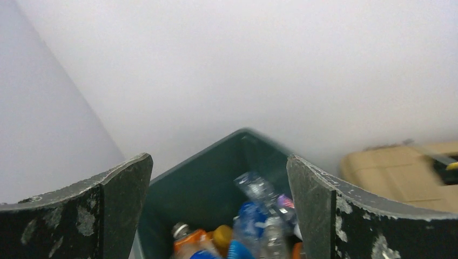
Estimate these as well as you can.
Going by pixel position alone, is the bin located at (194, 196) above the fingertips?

no

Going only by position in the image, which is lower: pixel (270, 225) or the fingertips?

pixel (270, 225)

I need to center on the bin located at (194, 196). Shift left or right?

left

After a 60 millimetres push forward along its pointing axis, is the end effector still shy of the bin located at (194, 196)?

yes

